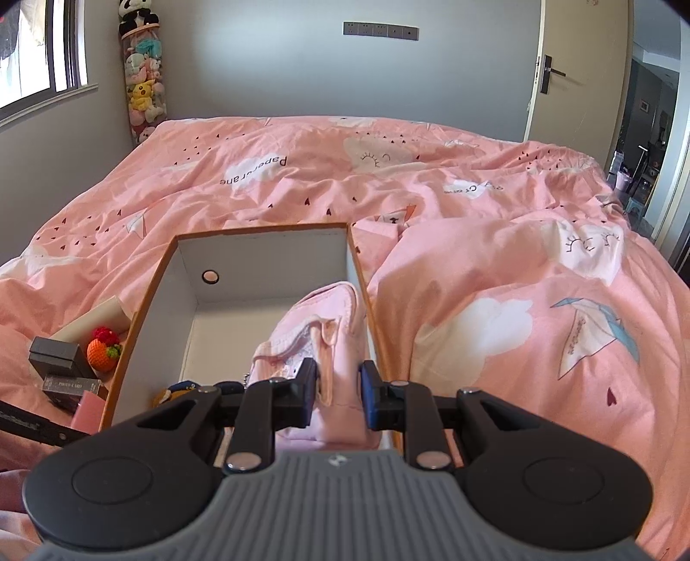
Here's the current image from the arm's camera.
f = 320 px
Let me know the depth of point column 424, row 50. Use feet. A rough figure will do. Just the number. 5
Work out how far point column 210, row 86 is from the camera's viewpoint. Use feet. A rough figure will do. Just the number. 5
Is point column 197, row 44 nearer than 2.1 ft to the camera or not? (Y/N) N
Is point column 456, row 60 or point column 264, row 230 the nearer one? point column 264, row 230
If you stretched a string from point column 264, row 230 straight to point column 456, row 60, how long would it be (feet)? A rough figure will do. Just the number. 6
